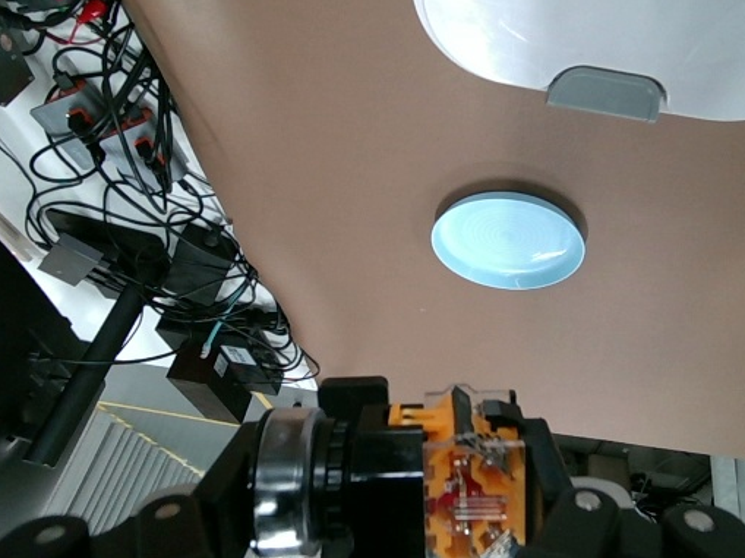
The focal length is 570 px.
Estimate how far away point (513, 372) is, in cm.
101.6
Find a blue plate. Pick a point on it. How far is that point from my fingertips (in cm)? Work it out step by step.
Where the fingertips would meet: pixel (393, 440), depth ≈ 16.4 cm
Blue plate: pixel (501, 239), depth ≈ 69.8 cm
Forward = object depth − fingertip depth = 69.8 − 16.4 = 53.4 cm
Right of the fingertips ≈ 9.8 cm
Down from the fingertips ≈ -5.3 cm
Distance = √(forward² + right² + down²) = √(53.4² + 9.8² + (-5.3)²) = 54.5 cm
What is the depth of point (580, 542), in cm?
9.6
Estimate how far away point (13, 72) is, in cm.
59.5
